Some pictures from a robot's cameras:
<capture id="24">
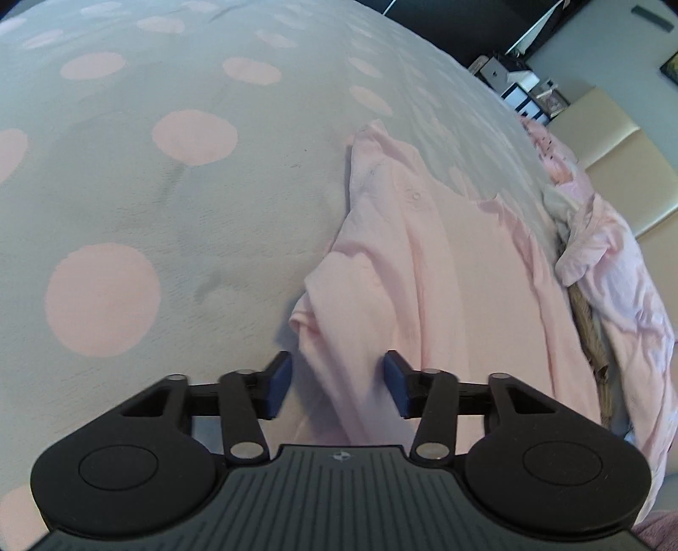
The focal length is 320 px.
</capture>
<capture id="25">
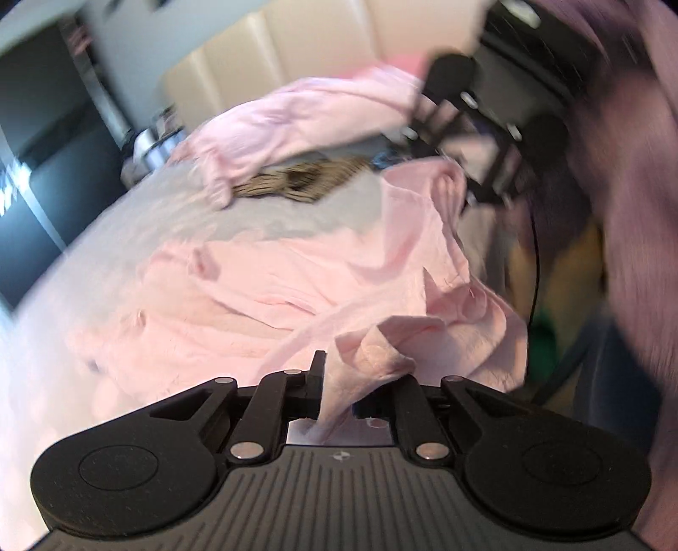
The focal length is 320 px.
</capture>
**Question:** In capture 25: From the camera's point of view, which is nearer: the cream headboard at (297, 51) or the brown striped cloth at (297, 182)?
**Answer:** The brown striped cloth

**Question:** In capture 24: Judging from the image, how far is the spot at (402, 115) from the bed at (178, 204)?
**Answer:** 36 cm

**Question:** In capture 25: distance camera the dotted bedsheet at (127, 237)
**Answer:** 78 cm

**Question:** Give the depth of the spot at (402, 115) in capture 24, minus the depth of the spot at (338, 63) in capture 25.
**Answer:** -54 cm

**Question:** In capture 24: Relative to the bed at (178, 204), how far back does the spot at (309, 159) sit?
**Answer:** 8 cm

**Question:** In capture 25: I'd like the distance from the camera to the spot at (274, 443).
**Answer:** 6 cm

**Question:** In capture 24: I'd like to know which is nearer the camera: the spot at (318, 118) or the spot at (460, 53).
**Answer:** The spot at (318, 118)

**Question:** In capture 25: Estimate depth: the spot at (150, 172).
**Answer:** 156 cm

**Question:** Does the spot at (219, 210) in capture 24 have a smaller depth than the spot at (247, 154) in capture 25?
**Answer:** Yes

